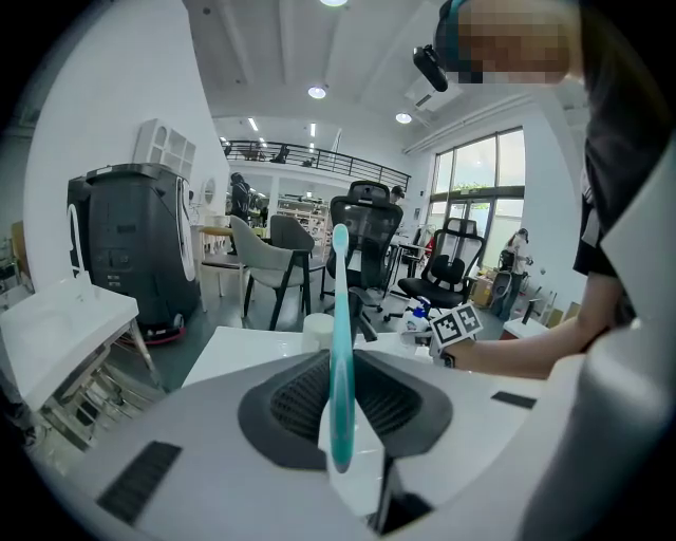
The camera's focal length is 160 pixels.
Point column 288, row 159 sits 4.94 m from the camera.
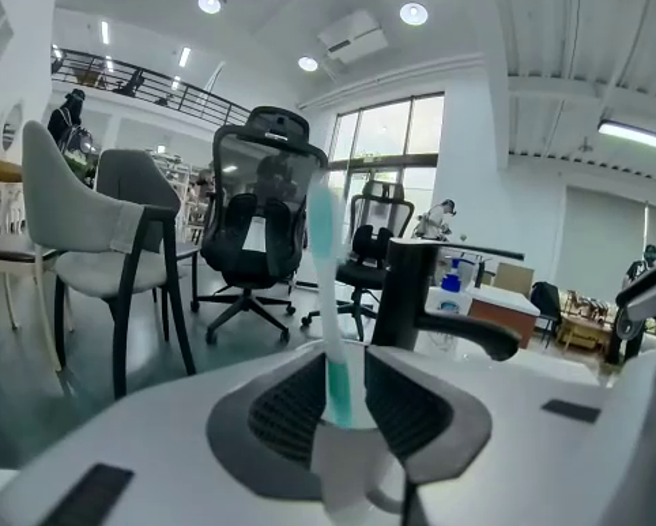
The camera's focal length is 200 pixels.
Point column 174, row 151 sits 4.07 m from the camera.
